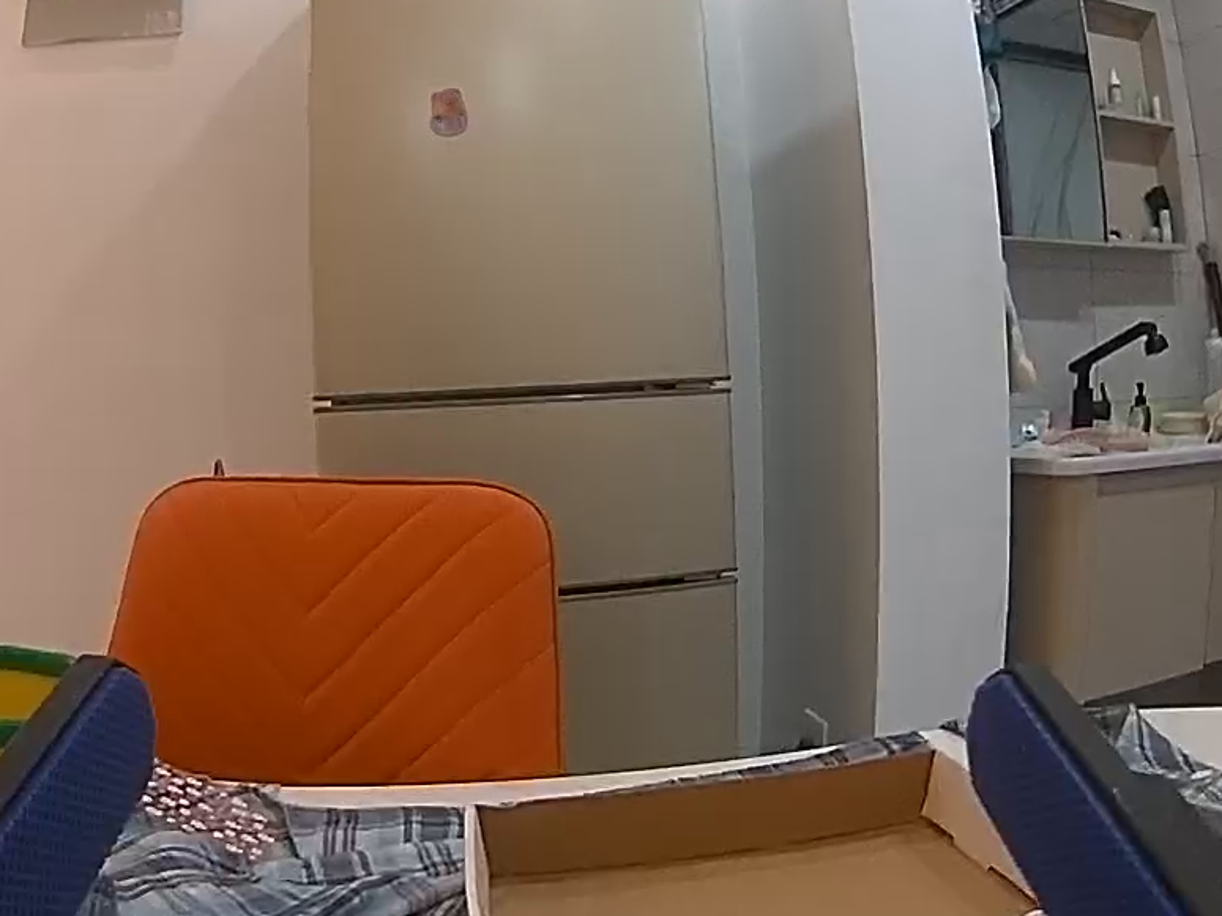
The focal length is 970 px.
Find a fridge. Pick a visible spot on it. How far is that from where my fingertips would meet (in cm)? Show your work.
Where the fingertips would meet: at (550, 636), depth ≈ 13.1 cm
Fridge: at (519, 260), depth ≈ 118.2 cm
Forward = object depth - fingertip depth = 118.2 - 13.1 = 105.1 cm
Right of the fingertips ≈ -4.0 cm
Down from the fingertips ≈ -18.5 cm
Distance = √(forward² + right² + down²) = √(105.1² + (-4.0)² + (-18.5)²) = 106.8 cm
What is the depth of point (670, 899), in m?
0.387
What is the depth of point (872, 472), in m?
1.362
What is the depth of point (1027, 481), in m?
1.472
